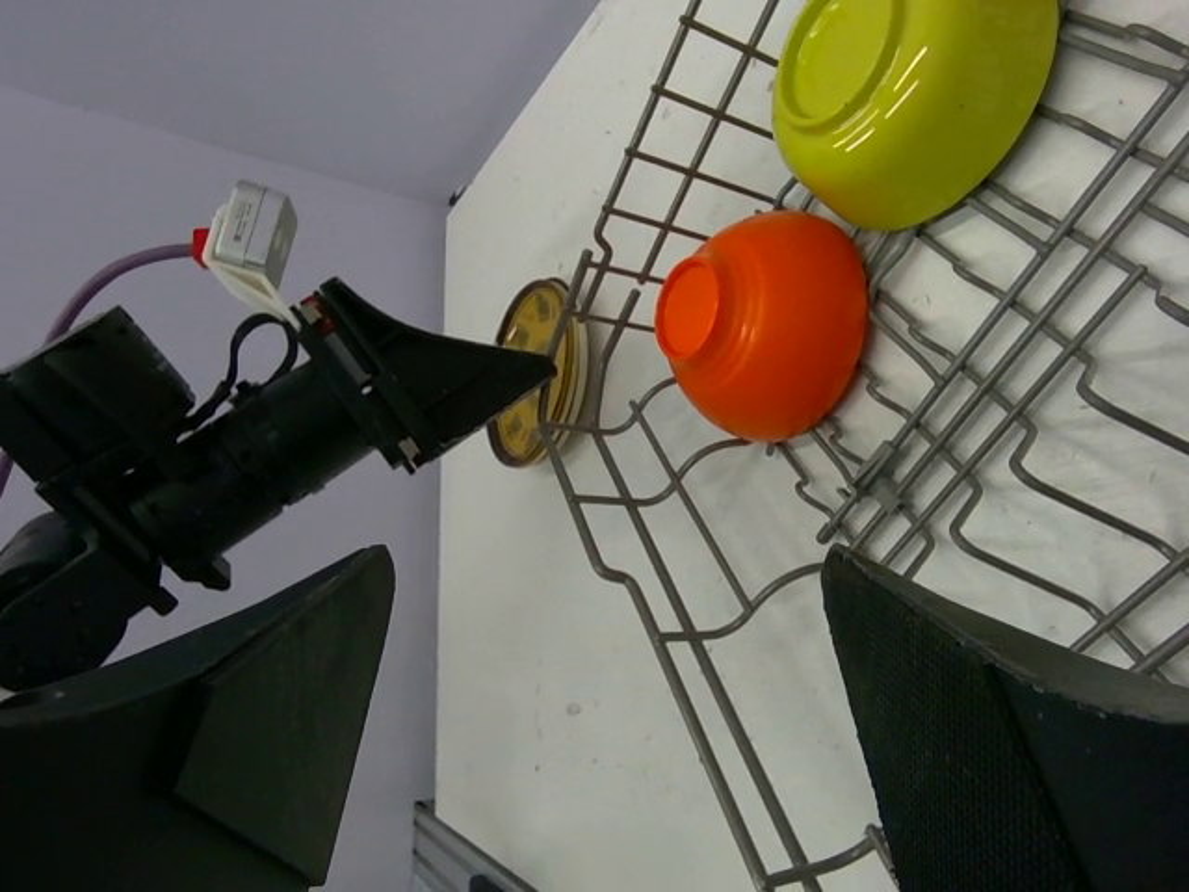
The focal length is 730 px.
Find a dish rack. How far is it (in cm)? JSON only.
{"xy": [1030, 339], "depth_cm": 25.7}
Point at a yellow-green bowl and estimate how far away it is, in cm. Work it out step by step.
Position in the image: (905, 97)
Edge pixels: (775, 115), (1030, 115)
Span in the image = 1030 - 775 = 255 px
True span ≈ 9.2 cm
Depth = focal length · true span / span in the image = 730 · 9.2 / 255 = 26.3 cm
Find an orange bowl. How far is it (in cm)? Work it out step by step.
Position in the image: (762, 314)
Edge pixels: (674, 375), (864, 280)
Span in the image = √((864 - 674)² + (375 - 280)²) = 212 px
True span ≈ 9.4 cm
Depth = focal length · true span / span in the image = 730 · 9.4 / 212 = 32.4 cm
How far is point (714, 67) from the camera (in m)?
0.447
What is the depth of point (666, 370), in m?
0.464
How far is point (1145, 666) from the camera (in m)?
0.219
